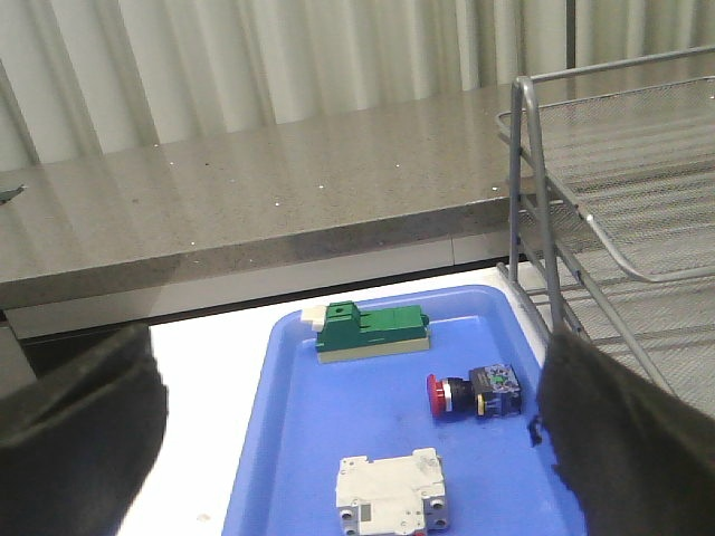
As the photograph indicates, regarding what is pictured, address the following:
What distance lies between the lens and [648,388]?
0.08 metres

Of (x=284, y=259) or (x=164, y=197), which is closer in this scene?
(x=284, y=259)

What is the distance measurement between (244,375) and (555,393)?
1.741 ft

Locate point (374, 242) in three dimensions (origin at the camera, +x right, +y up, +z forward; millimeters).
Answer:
(21, 0, 687)

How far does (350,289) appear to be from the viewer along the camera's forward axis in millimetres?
722

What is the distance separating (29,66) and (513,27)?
1.04 metres

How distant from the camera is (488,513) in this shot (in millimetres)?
395

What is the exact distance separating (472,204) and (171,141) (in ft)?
2.75

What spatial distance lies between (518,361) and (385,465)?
166mm

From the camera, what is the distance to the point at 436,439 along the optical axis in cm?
46.2

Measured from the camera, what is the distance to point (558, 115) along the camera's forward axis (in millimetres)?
640

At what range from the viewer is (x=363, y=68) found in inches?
47.77

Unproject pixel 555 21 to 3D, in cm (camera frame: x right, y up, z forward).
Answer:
(42.4, 47.6, 118.7)

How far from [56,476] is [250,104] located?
4.085 ft

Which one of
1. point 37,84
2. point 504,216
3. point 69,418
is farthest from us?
point 37,84

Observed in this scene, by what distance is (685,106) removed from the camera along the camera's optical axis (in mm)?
631

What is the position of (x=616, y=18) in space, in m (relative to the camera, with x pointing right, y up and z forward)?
(0.562, 0.490, 1.204)

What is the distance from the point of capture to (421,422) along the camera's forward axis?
1.580 feet

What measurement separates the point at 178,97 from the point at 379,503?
1067 mm

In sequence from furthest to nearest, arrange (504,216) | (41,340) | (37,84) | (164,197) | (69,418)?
(37,84), (164,197), (41,340), (504,216), (69,418)

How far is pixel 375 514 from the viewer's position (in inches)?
14.55

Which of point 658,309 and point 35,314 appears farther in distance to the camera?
point 35,314

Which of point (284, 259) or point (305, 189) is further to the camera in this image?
point (305, 189)
